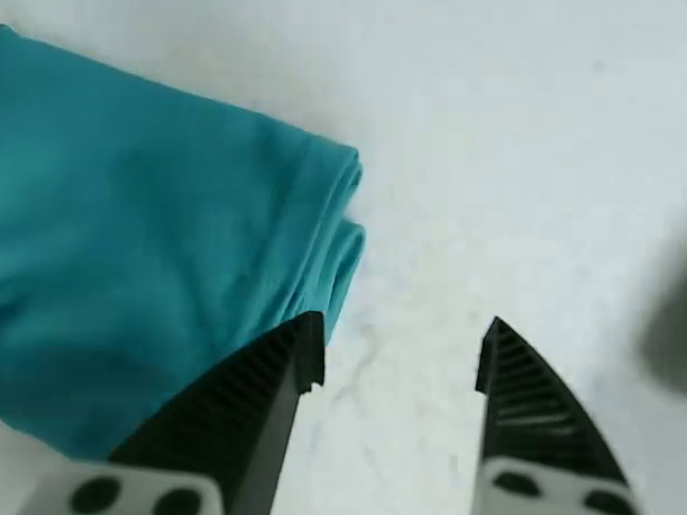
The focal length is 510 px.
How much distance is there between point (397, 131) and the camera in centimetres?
23.1

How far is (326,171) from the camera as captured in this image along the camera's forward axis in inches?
8.36

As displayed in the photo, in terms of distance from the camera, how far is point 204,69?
0.23 meters

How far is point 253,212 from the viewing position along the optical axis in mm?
213

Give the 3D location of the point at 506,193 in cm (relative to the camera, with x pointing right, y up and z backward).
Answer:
(7.3, 2.9, -23.0)

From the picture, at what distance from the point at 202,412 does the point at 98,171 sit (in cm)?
15.6

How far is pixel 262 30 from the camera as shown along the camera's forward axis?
0.770 ft

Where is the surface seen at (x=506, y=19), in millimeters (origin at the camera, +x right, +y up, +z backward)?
(74, 107, -231)

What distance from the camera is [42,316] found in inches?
8.26

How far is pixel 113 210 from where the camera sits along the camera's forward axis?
214 mm

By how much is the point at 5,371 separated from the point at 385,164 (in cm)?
18.3

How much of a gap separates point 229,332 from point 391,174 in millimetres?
99

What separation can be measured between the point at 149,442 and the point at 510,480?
0.193 feet

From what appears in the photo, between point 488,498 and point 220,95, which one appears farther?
point 220,95

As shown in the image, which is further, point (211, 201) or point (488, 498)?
point (211, 201)

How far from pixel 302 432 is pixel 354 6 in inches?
7.61

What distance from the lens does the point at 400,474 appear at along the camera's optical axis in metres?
0.23

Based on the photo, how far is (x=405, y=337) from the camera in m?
0.23

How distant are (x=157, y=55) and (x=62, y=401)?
15.8cm

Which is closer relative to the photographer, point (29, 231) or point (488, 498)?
point (488, 498)

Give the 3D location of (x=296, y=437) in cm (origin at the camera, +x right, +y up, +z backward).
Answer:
(-2.1, -7.9, -22.5)
